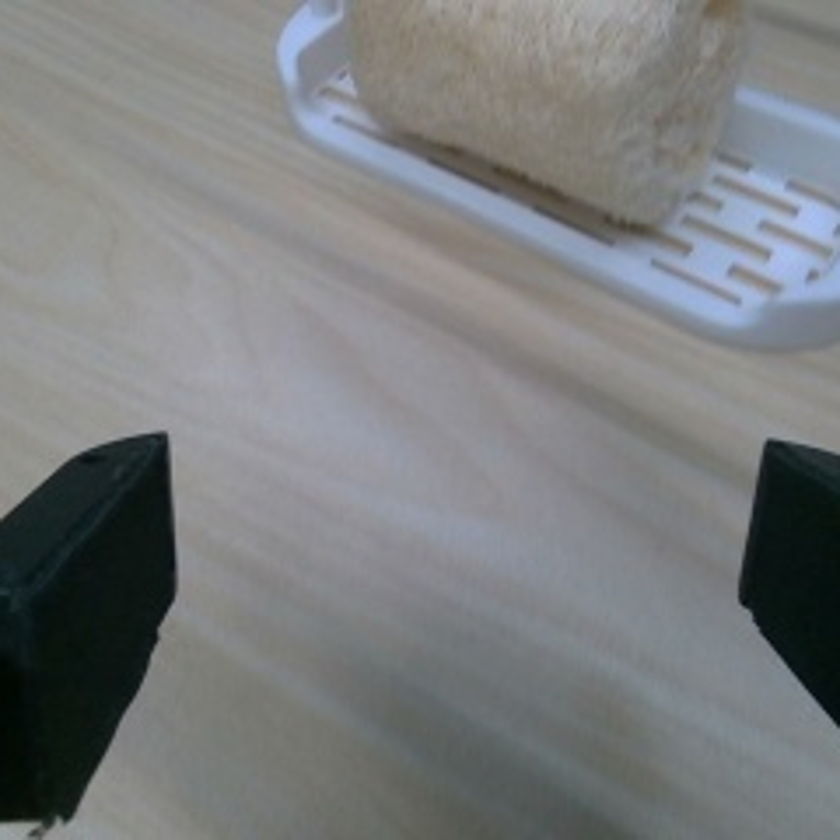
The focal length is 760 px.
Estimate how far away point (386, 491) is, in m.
0.15
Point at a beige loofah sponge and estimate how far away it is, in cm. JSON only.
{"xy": [579, 89], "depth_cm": 14.6}
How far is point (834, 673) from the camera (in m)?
0.08
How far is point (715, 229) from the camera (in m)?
0.18
